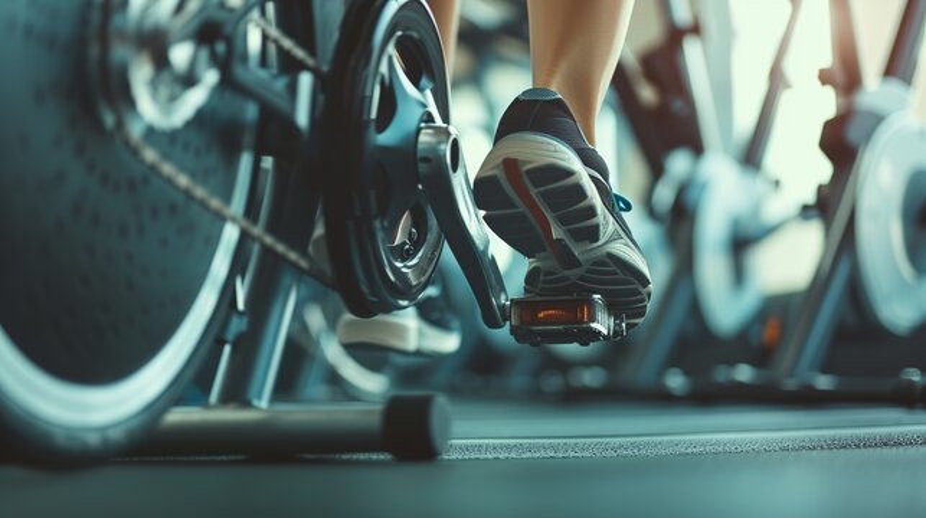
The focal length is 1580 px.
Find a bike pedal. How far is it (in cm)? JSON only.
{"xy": [565, 320], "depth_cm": 128.2}
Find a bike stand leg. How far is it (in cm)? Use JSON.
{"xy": [307, 429], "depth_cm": 135.6}
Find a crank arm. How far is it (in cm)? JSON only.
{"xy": [460, 217], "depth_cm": 124.6}
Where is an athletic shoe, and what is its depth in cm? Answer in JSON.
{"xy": [560, 206], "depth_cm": 126.7}
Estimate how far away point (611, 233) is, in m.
1.302
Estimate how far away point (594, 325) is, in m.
1.281
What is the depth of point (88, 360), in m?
1.040
